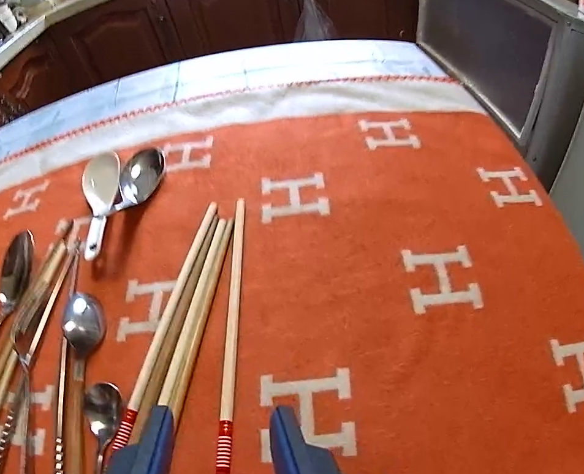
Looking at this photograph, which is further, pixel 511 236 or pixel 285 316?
pixel 511 236

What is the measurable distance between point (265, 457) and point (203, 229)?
149 mm

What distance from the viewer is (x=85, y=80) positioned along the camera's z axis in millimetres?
993

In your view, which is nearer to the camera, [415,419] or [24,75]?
[415,419]

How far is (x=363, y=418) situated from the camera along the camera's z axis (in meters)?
0.162

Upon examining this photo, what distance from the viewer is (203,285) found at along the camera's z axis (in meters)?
0.216

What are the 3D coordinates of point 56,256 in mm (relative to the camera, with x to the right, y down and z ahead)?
(-175, 8, 243)

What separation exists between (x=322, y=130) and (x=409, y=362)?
0.687 feet

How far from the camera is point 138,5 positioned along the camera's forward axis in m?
0.870

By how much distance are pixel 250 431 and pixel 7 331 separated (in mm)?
194

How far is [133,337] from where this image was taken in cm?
19.9

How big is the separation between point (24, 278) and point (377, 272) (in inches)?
9.67

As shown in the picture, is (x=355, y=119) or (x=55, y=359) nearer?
(x=55, y=359)

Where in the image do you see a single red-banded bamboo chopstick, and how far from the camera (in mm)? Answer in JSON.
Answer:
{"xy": [231, 326], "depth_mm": 197}

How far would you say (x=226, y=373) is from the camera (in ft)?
0.586

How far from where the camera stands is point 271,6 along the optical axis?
954 millimetres

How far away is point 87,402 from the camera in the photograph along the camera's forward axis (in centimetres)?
16.4

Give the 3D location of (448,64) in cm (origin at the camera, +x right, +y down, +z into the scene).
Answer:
(44.4, -49.3, 90.3)
